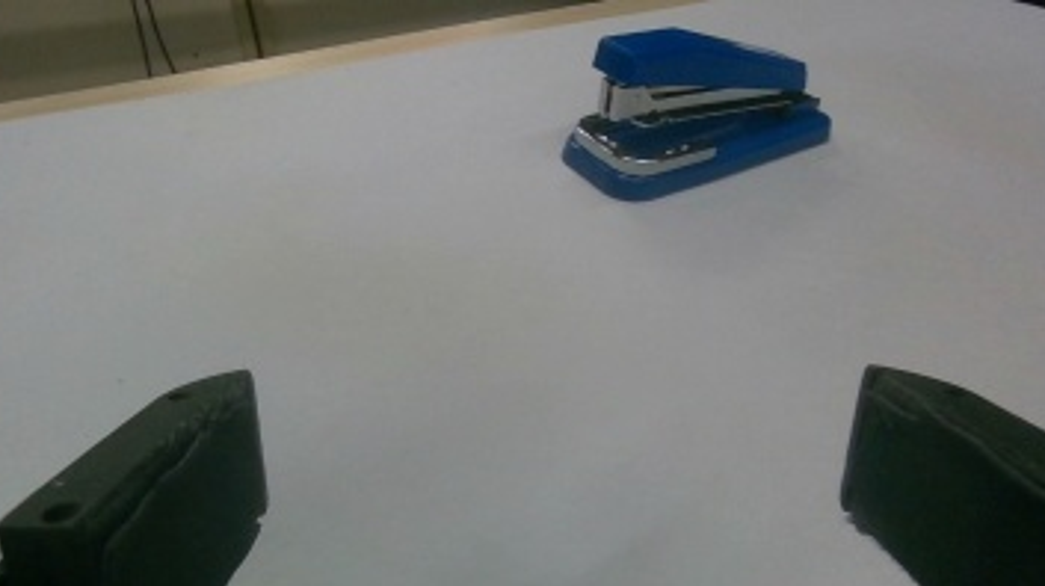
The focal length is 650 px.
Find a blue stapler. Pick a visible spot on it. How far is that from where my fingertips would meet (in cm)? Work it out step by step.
Where the fingertips would meet: pixel (543, 398), depth ≈ 11.4 cm
Blue stapler: pixel (709, 110), depth ≈ 28.7 cm
Ahead = object depth - fingertip depth = 28.7 - 11.4 = 17.3 cm
Right of the fingertips ≈ 8.9 cm
Down from the fingertips ≈ -11.7 cm
Total distance = √(ahead² + right² + down²) = √(17.3² + 8.9² + (-11.7)²) = 22.7 cm
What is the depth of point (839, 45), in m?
0.424
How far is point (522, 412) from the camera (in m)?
0.190
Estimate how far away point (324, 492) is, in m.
0.169
